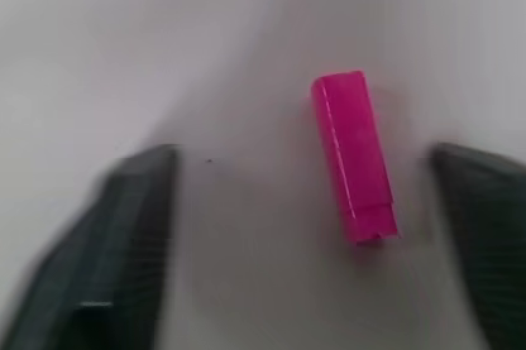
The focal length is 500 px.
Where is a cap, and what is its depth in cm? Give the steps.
Pixel: (354, 156)
Edges: (327, 163), (381, 151)
Span in the image = sqrt((381 - 327)^2 + (163 - 151)^2) = 55 px
Physical span: about 1.0 cm
Depth = focal length * physical span / span in the image = 500 * 1.0 / 55 = 9.1 cm
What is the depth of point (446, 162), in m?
0.085
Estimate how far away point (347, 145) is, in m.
0.093
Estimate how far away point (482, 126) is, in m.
0.107
